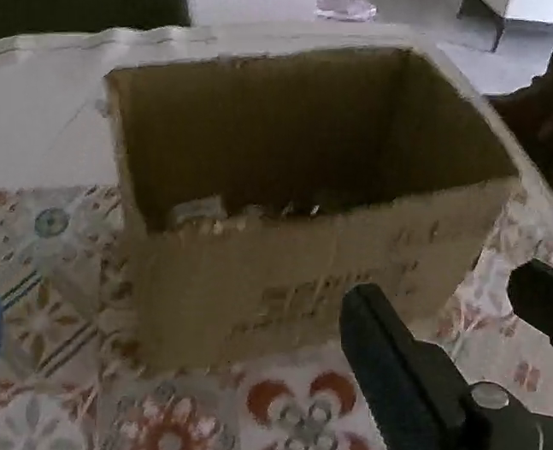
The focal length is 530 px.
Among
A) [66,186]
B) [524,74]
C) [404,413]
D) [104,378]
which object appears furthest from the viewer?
[524,74]

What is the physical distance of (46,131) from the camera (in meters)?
0.486

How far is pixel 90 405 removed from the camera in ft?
1.045

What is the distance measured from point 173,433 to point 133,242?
0.149 metres

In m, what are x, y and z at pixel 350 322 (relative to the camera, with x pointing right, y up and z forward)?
(0.017, -0.022, 0.116)

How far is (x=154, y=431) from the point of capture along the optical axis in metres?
0.314

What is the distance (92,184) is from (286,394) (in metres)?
0.250

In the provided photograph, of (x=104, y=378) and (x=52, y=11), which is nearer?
(x=104, y=378)

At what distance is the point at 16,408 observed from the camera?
1.003 feet

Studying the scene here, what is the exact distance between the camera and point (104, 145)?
48.4 centimetres

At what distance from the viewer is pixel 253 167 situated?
1.339 ft

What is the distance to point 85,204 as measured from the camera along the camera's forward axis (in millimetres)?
431

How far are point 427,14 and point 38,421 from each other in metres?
2.556

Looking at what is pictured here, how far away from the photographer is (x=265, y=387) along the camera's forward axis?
346 mm

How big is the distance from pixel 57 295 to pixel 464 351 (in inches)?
12.27

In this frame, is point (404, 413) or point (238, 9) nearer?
point (404, 413)

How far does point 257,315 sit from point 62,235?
0.644ft

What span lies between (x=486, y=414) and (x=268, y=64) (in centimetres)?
30.1

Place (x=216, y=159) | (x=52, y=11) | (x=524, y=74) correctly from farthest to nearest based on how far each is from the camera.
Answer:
(x=524, y=74) → (x=52, y=11) → (x=216, y=159)

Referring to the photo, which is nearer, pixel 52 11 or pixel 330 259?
pixel 330 259

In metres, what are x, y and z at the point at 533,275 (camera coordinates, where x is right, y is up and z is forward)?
(0.075, -0.017, 0.140)

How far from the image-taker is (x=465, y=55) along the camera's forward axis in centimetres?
215.8

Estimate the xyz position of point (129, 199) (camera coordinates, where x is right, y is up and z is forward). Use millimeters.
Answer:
(-69, 11, 240)
